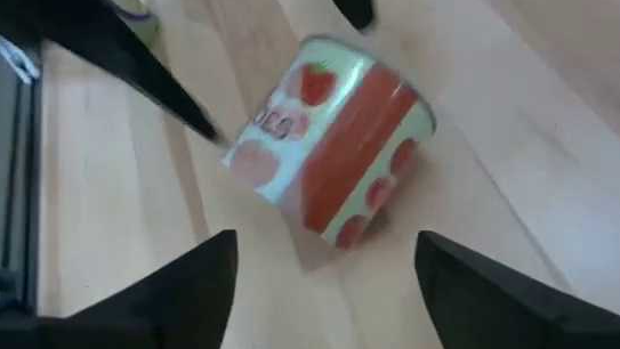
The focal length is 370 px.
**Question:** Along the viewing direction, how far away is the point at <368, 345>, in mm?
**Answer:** 142 millimetres

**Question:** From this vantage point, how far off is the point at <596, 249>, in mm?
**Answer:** 124 millimetres

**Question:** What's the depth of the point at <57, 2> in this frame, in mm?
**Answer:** 99 millimetres

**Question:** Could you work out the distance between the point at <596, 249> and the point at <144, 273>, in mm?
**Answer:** 207 millimetres

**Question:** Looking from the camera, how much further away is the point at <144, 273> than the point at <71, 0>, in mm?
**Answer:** 104 millimetres

